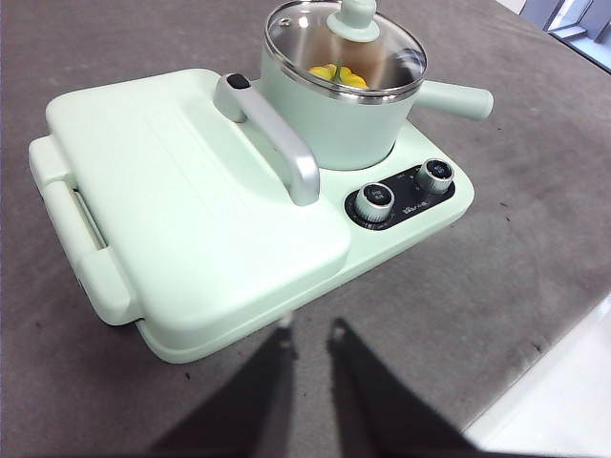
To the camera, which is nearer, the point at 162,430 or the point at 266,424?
the point at 266,424

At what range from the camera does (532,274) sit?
47.0 centimetres

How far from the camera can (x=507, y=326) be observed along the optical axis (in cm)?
42.0

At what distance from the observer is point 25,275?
361 mm

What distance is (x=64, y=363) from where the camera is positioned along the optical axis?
0.325 meters

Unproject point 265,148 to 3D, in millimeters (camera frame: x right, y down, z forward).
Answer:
(-40, -70, 373)

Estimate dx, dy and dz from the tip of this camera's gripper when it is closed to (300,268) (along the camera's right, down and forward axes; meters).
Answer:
(-0.010, -0.002, 0.187)

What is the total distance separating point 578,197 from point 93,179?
56.6 centimetres

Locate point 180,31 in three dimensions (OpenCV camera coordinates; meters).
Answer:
(-0.190, -0.285, 0.628)

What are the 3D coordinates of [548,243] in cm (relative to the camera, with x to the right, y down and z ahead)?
(27.3, 1.7, 50.5)

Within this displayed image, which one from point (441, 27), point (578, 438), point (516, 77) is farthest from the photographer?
point (441, 27)

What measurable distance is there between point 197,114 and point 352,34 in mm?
153

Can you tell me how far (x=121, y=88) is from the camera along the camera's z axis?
391mm

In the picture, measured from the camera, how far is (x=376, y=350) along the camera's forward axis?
37.7cm

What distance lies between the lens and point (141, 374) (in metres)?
0.330

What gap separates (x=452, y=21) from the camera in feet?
2.729

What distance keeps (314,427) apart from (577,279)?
33.9 centimetres

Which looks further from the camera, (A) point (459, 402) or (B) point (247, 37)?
(B) point (247, 37)

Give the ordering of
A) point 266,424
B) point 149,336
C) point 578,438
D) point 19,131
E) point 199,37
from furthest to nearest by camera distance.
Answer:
point 199,37 > point 19,131 > point 578,438 > point 149,336 > point 266,424

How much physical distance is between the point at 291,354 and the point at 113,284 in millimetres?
151

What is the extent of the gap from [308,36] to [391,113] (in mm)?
108

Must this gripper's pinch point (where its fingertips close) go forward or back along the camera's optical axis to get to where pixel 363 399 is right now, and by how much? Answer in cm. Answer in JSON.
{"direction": "back", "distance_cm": 4.4}

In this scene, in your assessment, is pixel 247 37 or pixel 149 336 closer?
pixel 149 336

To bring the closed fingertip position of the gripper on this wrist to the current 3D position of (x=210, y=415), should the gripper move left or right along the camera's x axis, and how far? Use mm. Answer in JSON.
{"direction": "left", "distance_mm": 19}

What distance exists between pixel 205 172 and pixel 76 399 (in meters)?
0.190

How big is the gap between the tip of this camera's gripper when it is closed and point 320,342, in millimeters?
257

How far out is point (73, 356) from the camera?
0.329 m
